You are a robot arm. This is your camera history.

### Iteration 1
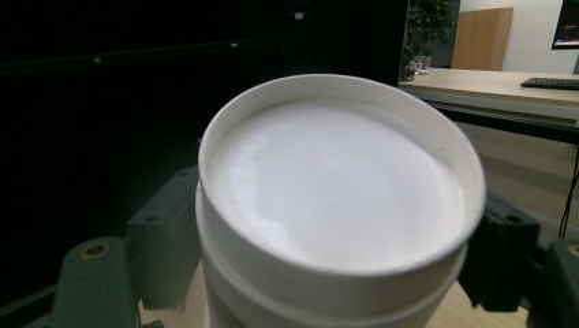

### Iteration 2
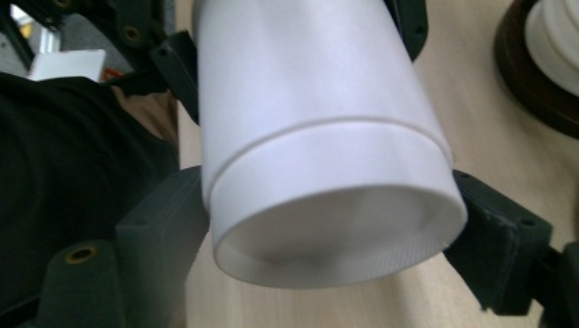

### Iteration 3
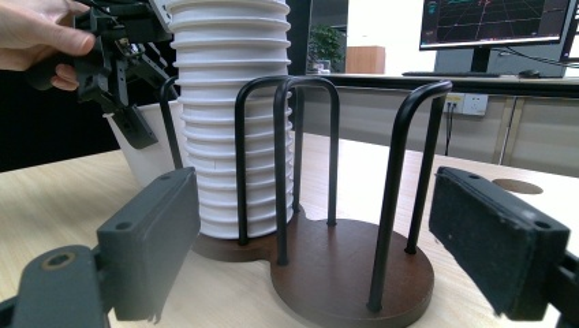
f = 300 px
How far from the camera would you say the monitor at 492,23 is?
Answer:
1.45 m
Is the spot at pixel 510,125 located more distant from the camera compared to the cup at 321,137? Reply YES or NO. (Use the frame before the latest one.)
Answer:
YES
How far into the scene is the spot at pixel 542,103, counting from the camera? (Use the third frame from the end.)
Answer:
1.12 m
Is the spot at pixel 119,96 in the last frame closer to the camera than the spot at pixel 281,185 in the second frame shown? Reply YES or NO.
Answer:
NO
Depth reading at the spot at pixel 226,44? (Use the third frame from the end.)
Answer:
1.24 m
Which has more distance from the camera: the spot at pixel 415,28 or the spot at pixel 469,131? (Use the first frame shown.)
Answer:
The spot at pixel 415,28
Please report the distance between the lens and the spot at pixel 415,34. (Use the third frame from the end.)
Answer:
3.73 m
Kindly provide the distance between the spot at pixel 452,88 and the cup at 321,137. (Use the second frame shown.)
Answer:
0.14 m
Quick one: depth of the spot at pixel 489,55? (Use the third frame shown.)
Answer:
1.55 m
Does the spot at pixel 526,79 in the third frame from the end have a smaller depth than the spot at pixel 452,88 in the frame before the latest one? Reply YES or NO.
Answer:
NO
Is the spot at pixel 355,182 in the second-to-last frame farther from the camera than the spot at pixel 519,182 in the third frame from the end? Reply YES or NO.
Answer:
NO
